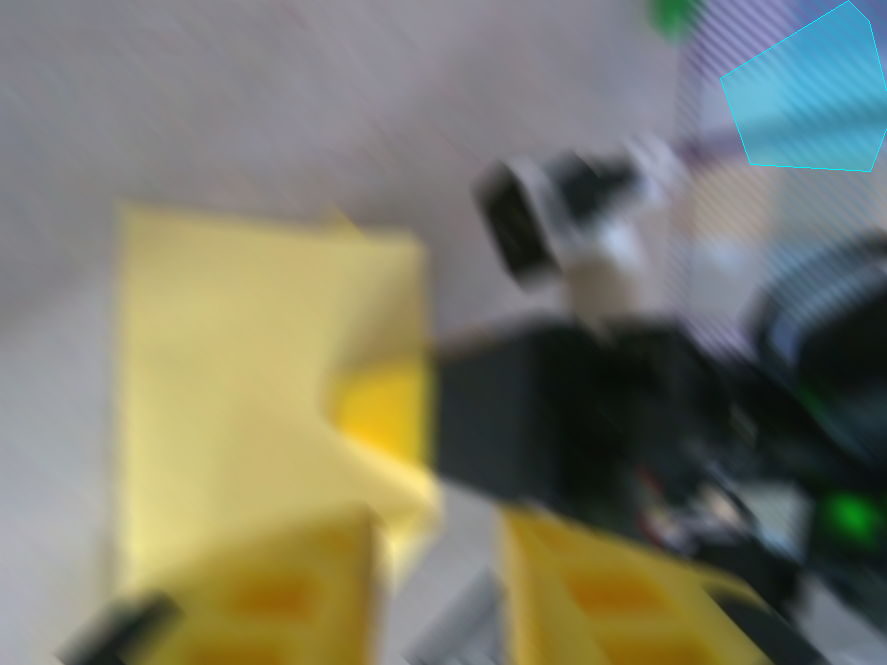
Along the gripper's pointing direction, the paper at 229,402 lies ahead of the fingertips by 7 centimeters.
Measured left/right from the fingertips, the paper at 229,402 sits 6 centimeters left.
